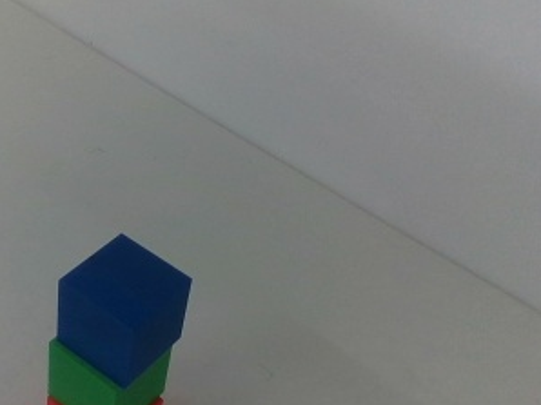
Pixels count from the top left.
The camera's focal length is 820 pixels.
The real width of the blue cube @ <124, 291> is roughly 6.8 centimetres.
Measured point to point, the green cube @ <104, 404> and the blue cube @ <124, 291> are 7.4 centimetres apart.
